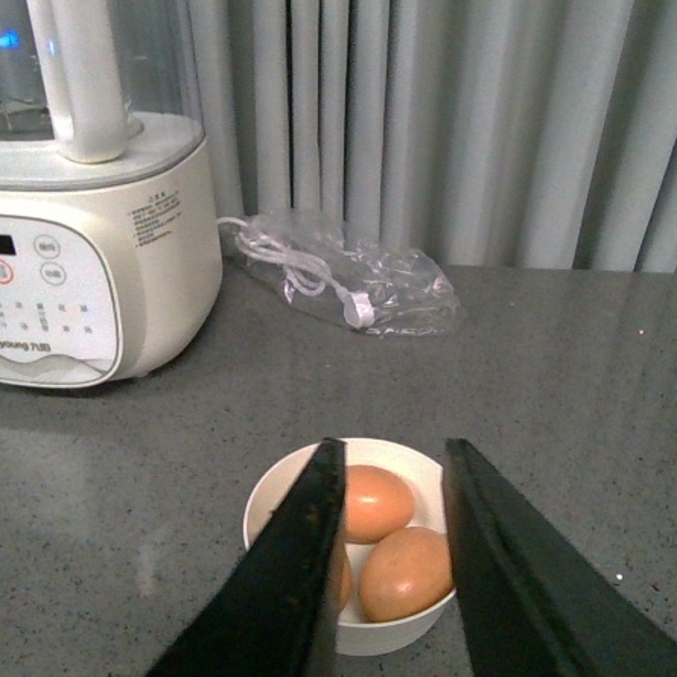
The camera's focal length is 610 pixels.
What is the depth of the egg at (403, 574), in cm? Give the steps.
Physical span: about 4.1 cm
Edges: (396, 531), (410, 615)
Span in the image = sqrt((410 - 396)^2 + (615 - 531)^2) = 85 px
Distance = focal length * physical span / span in the image = 610 * 4.1 / 85 = 29.4 cm
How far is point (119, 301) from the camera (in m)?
0.404
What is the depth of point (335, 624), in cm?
8.5
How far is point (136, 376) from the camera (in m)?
0.486
